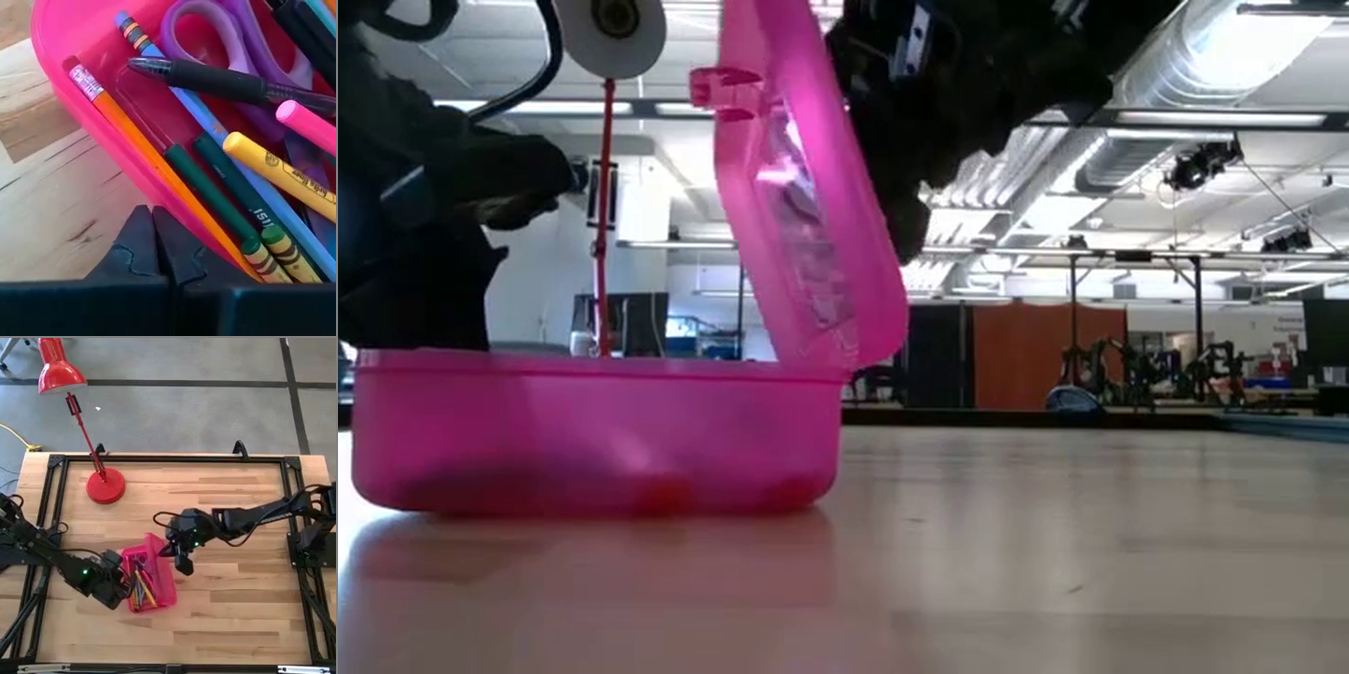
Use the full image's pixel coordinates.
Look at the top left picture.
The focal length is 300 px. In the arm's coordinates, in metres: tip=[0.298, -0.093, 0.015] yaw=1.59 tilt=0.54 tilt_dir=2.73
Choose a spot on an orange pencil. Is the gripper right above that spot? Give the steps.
Orange pencil: pixel (145, 153)
Spot straight below the gripper: (141, 221)
Offset right in the image ≈ -0.006 m
Offset up in the image ≈ 0.025 m
Image right, in the arm's axes = (cos(yaw), sin(yaw)) = (cos(1.59), sin(1.59)) = (-0.019, 1.000)
Image up, in the arm's axes = (-sin(yaw), cos(yaw)) = (-1.000, -0.019)
Move = offset right · image right + offset up · image up = -0.006 · (-0.019, 1.000) + 0.025 · (-1.000, -0.019) = (-0.025, -0.006) m
Goal = tip + move = (0.298, -0.093) + (-0.025, -0.006) = (0.273, -0.099) m
Length of the move = √((-0.025)² + (-0.006)²) = 0.026 m
Lined up (within 0.02 m)? 0.026 ≥ 0.02, so no
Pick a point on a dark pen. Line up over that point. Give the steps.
Dark pen: pixel (249, 89)
Spot straight below the gripper: (141, 221)
Offset right in the image ≈ 0.032 m
Offset up in the image ≈ 0.049 m
Image right, in the arm's axes = (cos(yaw), sin(yaw)) = (cos(1.59), sin(1.59)) = (-0.019, 1.000)
Image up, in the arm's axes = (-sin(yaw), cos(yaw)) = (-1.000, -0.019)
Move = offset right · image right + offset up · image up = 0.032 · (-0.019, 1.000) + 0.049 · (-1.000, -0.019) = (-0.050, 0.031) m
Goal = tip + move = (0.298, -0.093) + (-0.050, 0.031) = (0.248, -0.062) m
Length of the move = √((-0.050)² + 0.031²) = 0.059 m
Lined up before moving (within 0.02 m)? 0.059 ≥ 0.02, so no
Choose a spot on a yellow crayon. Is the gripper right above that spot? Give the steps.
Yellow crayon: pixel (303, 187)
Spot straight below the gripper: (141, 221)
Offset right in the image ≈ 0.050 m
Offset up in the image ≈ 0.013 m
Image right, in the arm's axes = (cos(yaw), sin(yaw)) = (cos(1.59), sin(1.59)) = (-0.019, 1.000)
Image up, in the arm's axes = (-sin(yaw), cos(yaw)) = (-1.000, -0.019)
Move = offset right · image right + offset up · image up = 0.050 · (-0.019, 1.000) + 0.013 · (-1.000, -0.019) = (-0.014, 0.050) m
Goal = tip + move = (0.298, -0.093) + (-0.014, 0.050) = (0.284, -0.043) m
Length of the move = √((-0.014)² + 0.050²) = 0.052 m
Lined up (within 0.02 m)? 0.052 ≥ 0.02, so no
